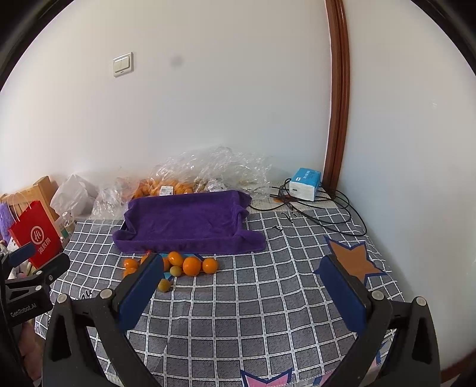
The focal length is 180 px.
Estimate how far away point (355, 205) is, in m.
0.58
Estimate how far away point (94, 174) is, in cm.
64.4
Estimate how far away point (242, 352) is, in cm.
22.2
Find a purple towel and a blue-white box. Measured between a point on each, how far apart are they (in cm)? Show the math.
Purple towel: at (205, 222), depth ≈ 49.3 cm
Blue-white box: at (305, 183), depth ≈ 56.5 cm
Offset across the image ≈ 32.4 cm
Depth offset = 56.5 − 49.3 = 7.2 cm
Straight-line distance = √(offset across the image² + depth offset²) = √(32.4² + 7.2²) = 33.2 cm
